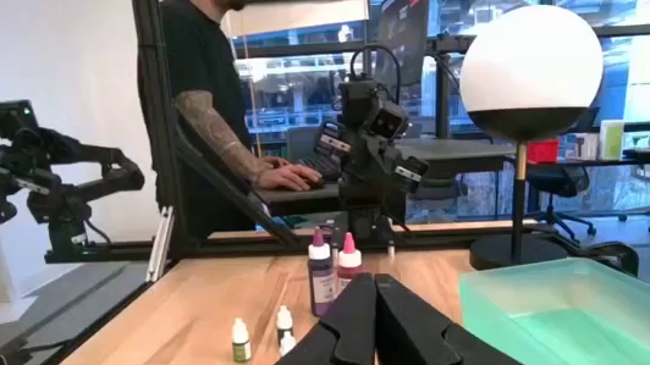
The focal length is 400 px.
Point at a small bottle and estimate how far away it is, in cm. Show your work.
Location: (241, 342)
Edge pixels: (238, 317), (243, 361)
Size in pixels = √((243 - 238)² + (361 - 317)²) = 44 px
True size ≈ 4.7 cm
Distance = focal length × true size / size in pixels = 400 × 4.7 / 44 = 42.7 cm
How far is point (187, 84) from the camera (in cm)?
84.8
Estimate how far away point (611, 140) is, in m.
2.427
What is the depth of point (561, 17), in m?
0.549
